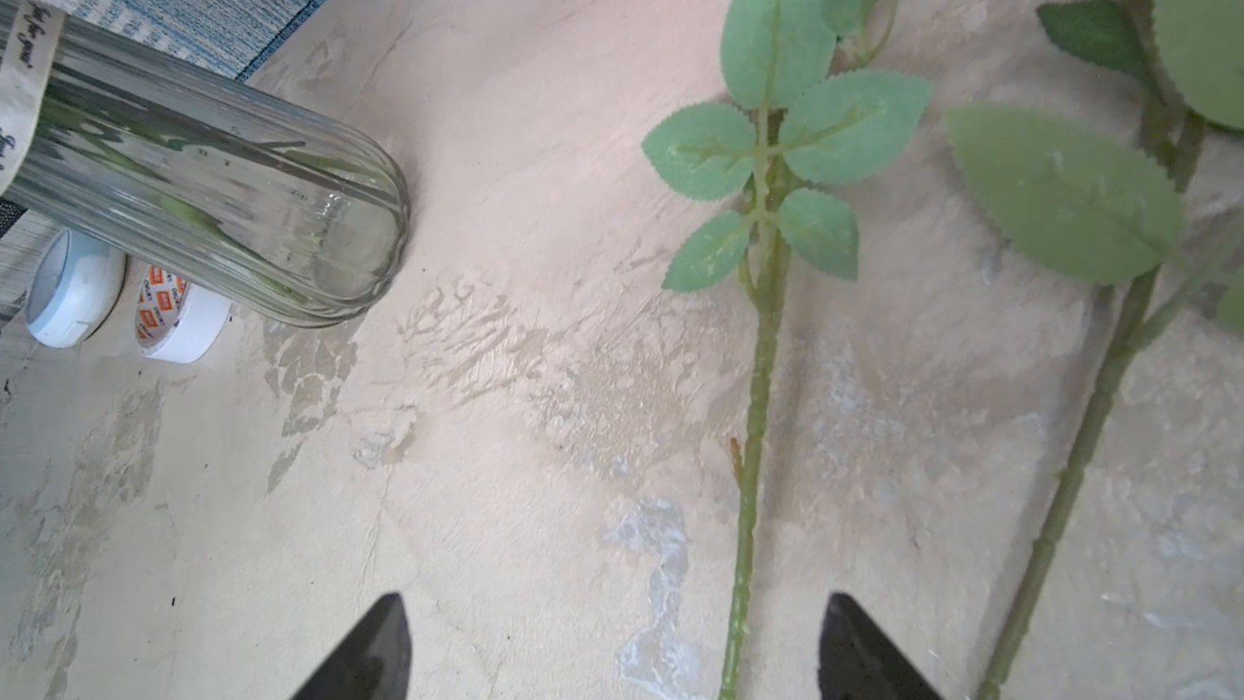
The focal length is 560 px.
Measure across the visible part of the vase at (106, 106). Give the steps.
True span ≈ 7.4 cm
Edges: (53, 218), (137, 42)
Span in pixels = √((137 − 53)² + (218 − 42)²) = 195 px
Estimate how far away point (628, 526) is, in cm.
20.2
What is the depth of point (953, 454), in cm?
15.8
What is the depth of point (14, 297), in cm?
66.8
